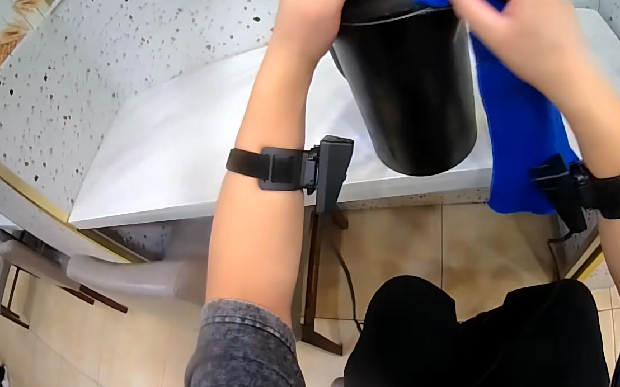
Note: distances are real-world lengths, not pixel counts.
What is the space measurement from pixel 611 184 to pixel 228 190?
12.30 inches

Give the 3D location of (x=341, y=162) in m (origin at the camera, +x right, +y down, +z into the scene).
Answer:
(0.029, -0.028, 0.312)

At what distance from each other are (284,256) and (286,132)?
0.108 meters

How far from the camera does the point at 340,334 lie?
121.1 cm

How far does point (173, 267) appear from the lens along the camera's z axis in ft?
1.877

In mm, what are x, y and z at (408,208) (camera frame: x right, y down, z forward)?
(377, 57, 1282)

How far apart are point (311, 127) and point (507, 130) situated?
0.281 meters

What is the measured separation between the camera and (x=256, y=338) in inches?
10.49

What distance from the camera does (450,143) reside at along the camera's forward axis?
1.244 ft

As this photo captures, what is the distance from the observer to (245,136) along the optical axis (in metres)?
0.292

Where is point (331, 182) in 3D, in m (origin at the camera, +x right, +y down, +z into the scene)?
(0.019, -0.010, 0.314)

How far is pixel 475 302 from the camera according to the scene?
0.996 m

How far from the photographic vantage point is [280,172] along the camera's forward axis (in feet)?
0.937

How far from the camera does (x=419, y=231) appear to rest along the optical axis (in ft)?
4.002

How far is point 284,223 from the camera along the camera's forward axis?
299 millimetres
